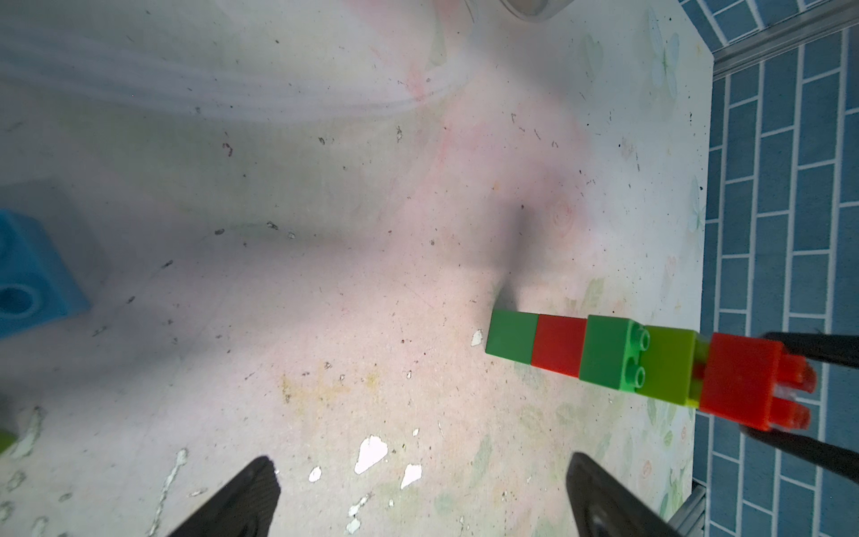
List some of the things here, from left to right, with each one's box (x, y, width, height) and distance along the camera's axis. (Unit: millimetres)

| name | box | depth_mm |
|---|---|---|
| green toy block | [485, 310, 54, 55] | 205 |
| green toy block | [579, 315, 71, 77] | 145 |
| green toy block | [637, 326, 61, 79] | 144 |

